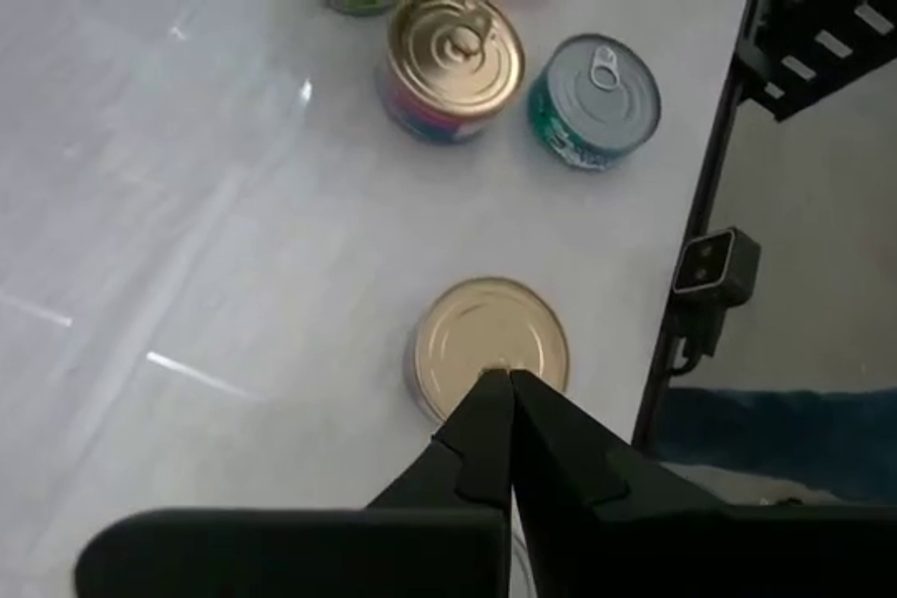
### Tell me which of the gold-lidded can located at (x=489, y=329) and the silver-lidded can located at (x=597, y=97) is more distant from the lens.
The silver-lidded can.

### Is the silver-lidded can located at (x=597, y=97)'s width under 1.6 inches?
No.

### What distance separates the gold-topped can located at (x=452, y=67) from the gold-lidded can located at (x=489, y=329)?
6.2 inches.

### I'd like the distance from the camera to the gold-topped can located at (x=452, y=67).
12.4 inches.

